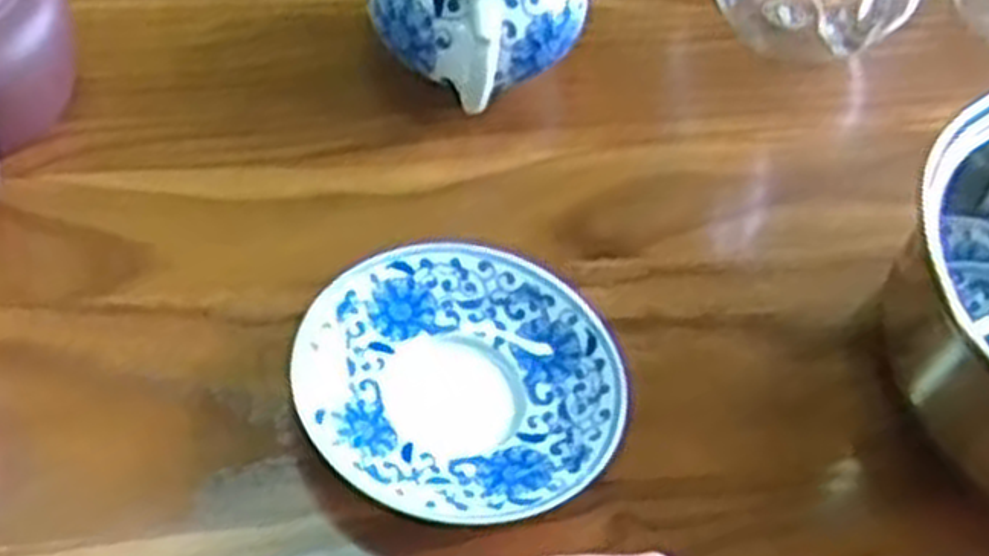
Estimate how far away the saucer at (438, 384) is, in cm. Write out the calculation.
Endpoints: (289, 384), (630, 384)
Physical span ≈ 10.9 cm
Span in the image = 630 - 289 = 341 px
Focal length ≈ 1210 px
Distance from the camera = focal length · physical span / span in the image = 1210 · 10.9 / 341 = 38.7 cm
